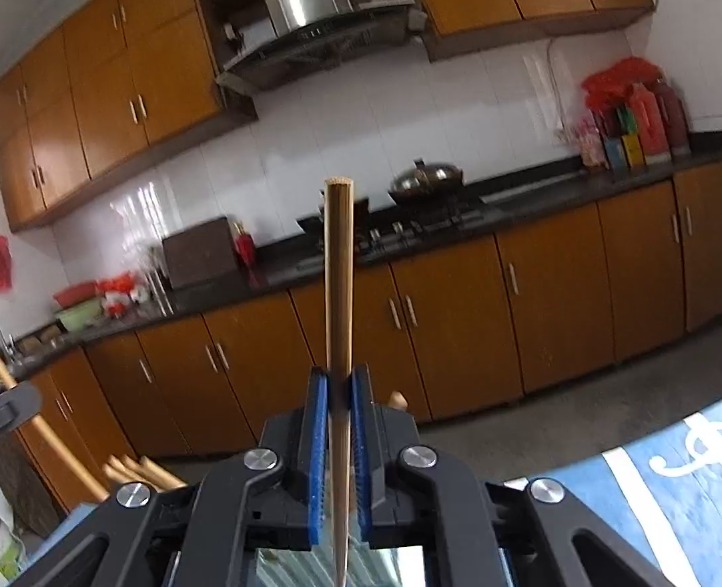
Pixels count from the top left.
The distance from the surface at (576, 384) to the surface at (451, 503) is 175 centimetres.
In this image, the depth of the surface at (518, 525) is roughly 7 centimetres.
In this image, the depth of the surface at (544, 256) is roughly 136 centimetres.
